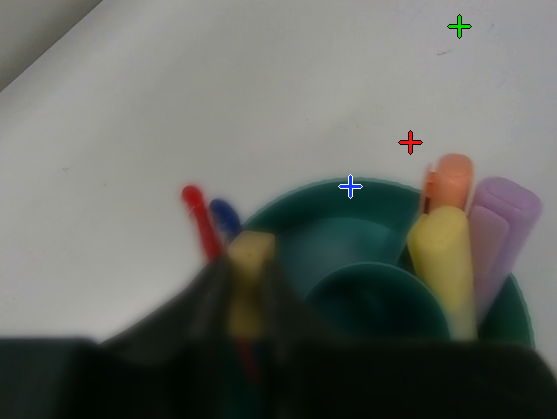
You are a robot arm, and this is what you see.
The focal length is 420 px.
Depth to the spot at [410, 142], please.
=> 0.30 m
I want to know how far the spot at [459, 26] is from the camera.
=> 0.33 m
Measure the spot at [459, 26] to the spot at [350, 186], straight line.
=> 0.20 m
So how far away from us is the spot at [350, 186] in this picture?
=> 0.21 m
